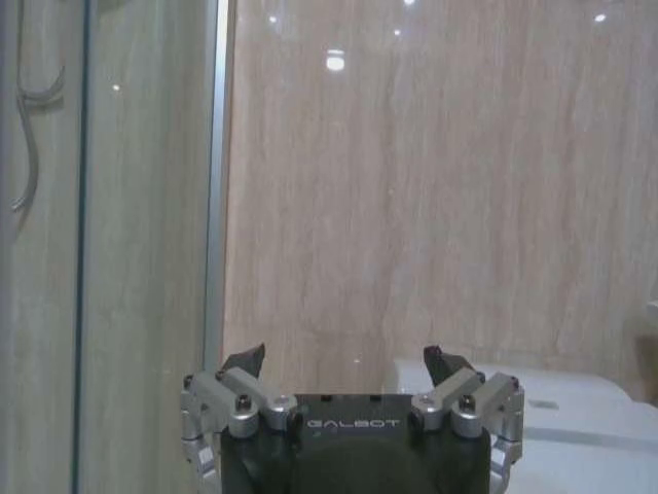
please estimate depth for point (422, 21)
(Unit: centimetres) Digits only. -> 71.7
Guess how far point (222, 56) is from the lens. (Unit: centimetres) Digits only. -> 69.3
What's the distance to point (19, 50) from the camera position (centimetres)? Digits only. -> 72.6
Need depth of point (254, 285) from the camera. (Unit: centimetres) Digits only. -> 74.9
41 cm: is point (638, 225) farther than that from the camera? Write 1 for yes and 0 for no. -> 1
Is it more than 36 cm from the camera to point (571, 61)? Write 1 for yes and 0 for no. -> 1
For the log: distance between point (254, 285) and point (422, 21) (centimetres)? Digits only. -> 56.8
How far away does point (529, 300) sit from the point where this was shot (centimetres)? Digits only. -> 74.0
